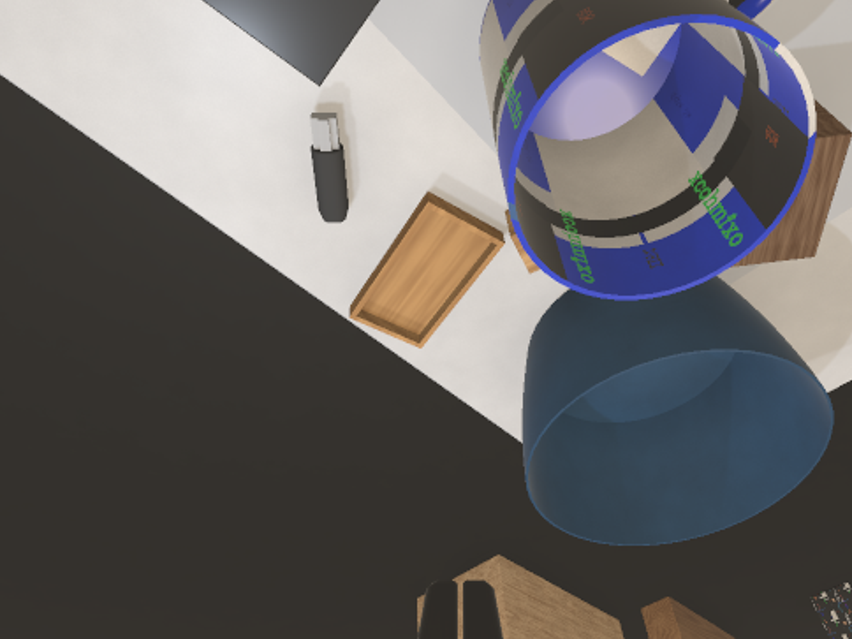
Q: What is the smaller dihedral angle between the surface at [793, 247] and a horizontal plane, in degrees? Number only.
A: 0
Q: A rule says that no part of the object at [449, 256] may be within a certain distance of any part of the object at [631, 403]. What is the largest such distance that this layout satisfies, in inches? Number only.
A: 2.0
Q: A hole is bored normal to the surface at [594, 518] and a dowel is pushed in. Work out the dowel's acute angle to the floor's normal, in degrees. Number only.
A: 86
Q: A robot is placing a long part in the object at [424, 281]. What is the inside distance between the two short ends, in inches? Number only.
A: 3.2
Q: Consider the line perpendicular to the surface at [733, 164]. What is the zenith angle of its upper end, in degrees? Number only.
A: 89
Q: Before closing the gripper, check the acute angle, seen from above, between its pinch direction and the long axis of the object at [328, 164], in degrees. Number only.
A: 88
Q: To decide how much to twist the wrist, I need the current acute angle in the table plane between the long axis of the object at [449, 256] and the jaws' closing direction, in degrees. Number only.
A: 57
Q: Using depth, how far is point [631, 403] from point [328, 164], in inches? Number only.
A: 10.3
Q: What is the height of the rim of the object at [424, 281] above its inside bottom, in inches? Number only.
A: 0.3
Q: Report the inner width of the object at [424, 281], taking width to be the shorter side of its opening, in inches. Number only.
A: 1.6
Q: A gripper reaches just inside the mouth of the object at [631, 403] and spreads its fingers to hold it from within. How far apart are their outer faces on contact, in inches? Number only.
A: 6.4
